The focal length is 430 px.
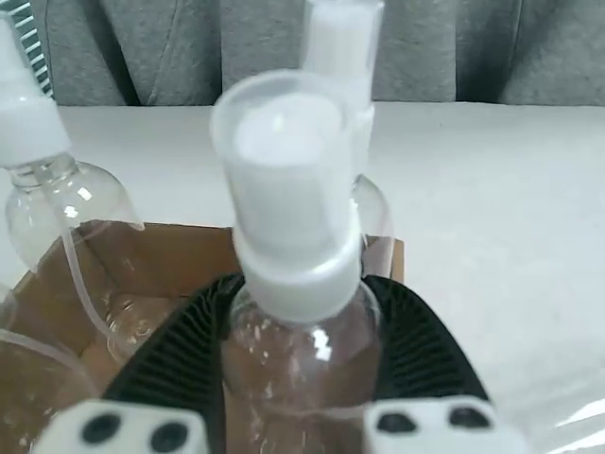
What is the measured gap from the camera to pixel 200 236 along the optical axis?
251 millimetres

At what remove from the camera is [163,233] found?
0.248 m

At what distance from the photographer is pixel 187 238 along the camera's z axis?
0.251m
